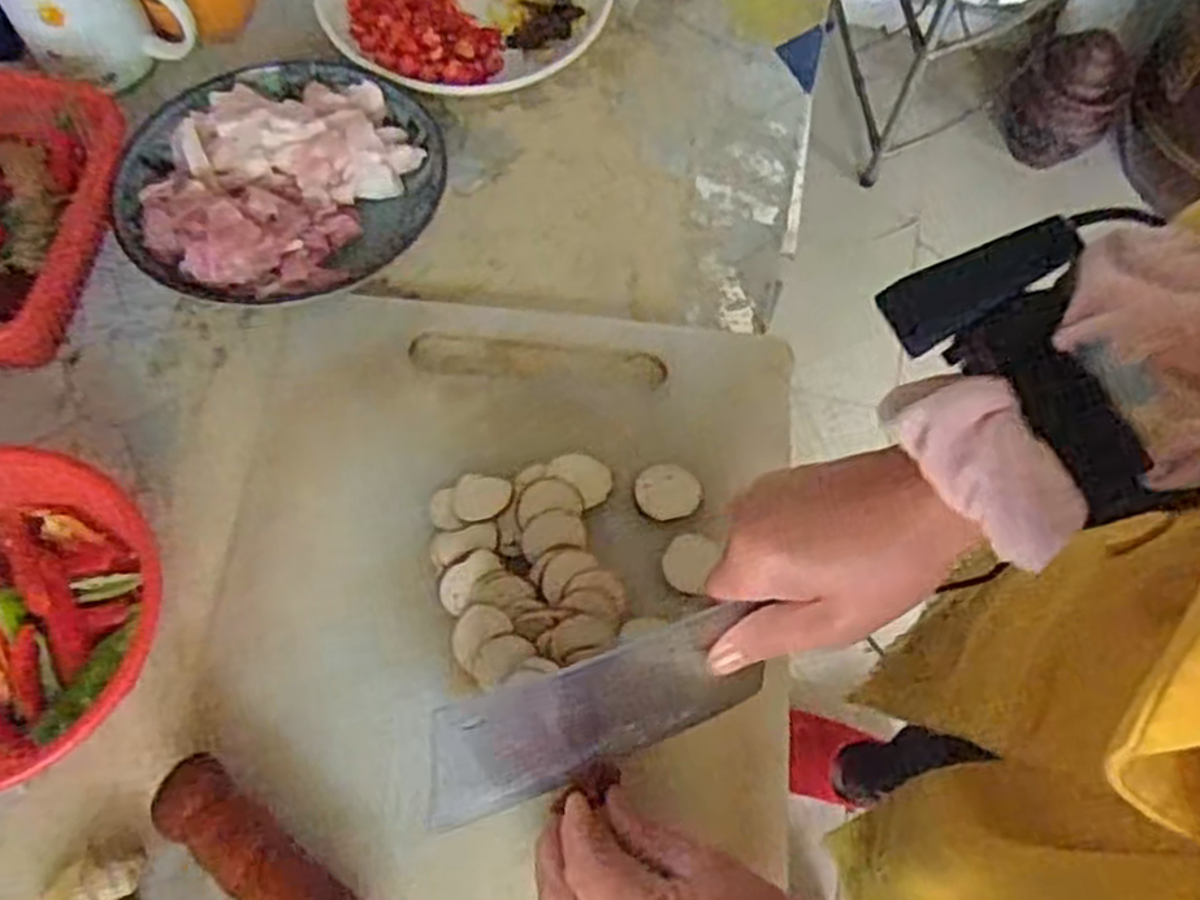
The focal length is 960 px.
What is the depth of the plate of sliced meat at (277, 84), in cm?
59.3
